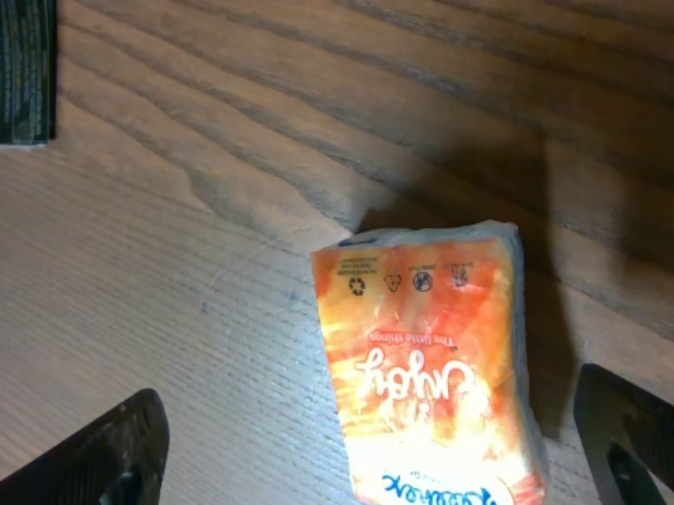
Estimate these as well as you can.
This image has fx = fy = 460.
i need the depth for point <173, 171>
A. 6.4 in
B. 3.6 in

A

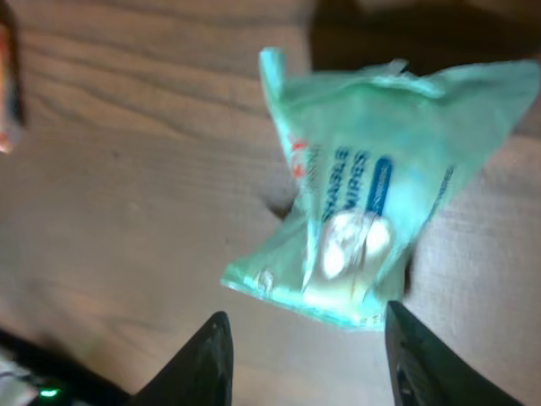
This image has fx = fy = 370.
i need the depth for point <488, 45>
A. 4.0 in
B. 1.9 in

A

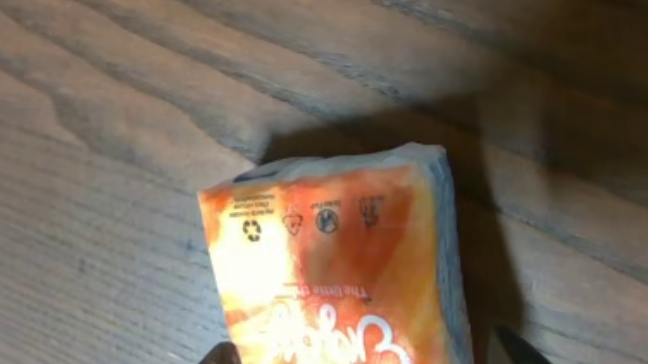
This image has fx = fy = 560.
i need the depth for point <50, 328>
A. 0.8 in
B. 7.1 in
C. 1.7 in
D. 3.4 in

B

